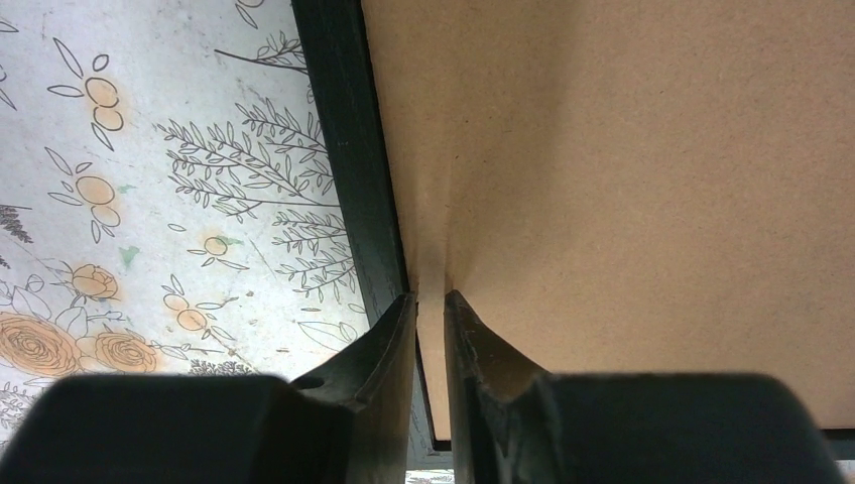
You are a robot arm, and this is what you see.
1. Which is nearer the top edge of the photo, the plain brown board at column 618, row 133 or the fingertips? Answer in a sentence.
The plain brown board at column 618, row 133 is closer to the top edge than the fingertips.
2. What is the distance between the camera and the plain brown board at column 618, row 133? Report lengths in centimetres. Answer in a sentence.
The z-distance from the camera to the plain brown board is 12.0 centimetres.
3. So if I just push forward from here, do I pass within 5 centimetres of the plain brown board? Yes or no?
No
